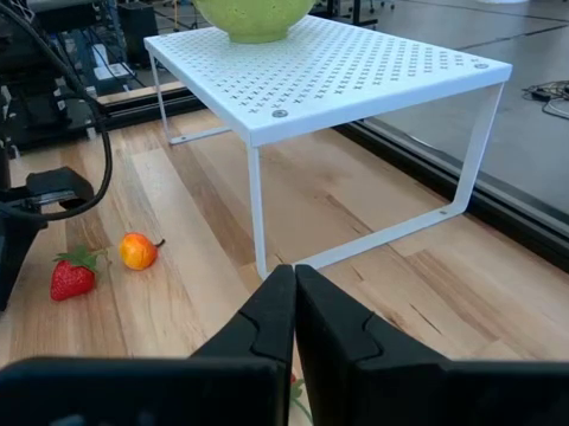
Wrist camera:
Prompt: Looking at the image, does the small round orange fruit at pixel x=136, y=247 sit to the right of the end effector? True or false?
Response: False

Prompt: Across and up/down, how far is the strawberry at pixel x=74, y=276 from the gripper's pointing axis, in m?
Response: Left by 0.158 meters; down by 0.097 meters

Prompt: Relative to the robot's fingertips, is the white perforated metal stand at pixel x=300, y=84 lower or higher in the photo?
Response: Higher

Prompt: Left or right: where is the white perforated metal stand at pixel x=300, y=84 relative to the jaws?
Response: Right

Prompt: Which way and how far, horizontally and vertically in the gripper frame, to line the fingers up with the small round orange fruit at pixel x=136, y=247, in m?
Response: Left by 0.115 meters; down by 0.086 meters

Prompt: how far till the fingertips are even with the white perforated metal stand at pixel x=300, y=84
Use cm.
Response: 20.4 centimeters

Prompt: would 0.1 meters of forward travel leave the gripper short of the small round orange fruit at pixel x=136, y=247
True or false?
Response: True

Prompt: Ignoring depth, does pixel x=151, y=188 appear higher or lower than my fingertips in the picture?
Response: Higher

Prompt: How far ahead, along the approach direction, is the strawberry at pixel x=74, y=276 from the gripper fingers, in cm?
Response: 17.0 centimeters

